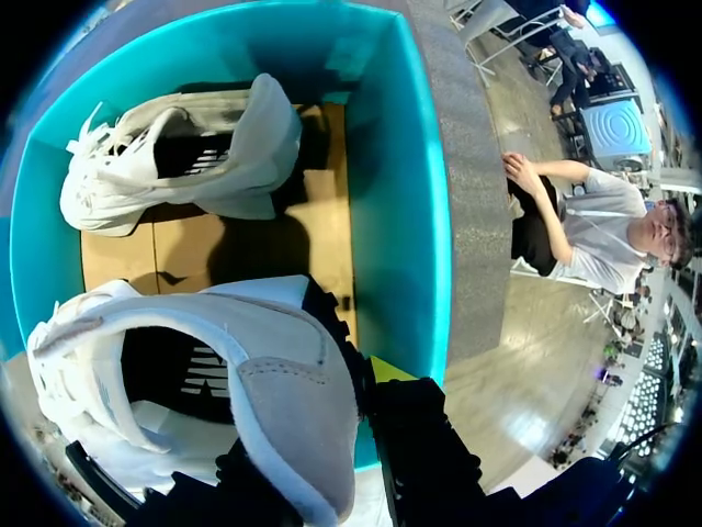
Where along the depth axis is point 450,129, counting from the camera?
24.8 centimeters
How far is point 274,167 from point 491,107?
192.6 centimeters
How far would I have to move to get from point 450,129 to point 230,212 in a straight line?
28.4 centimeters
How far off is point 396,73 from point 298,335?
14.8 centimeters
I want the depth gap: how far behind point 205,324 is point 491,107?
111.4 centimeters
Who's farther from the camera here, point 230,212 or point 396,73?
point 230,212
